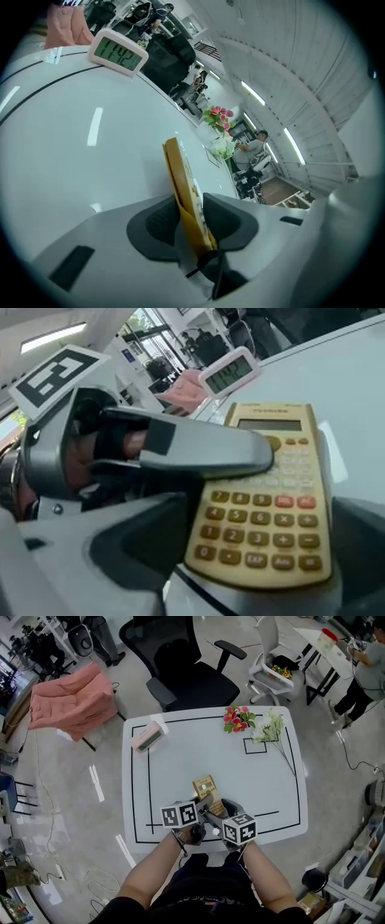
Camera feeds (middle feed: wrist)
Of point 323,316 and point 124,361, the camera is farther from point 124,361.
The camera sees point 344,432 at a depth of 11 cm.
The actual distance between point 314,402 and point 203,419 is close to 26 cm.
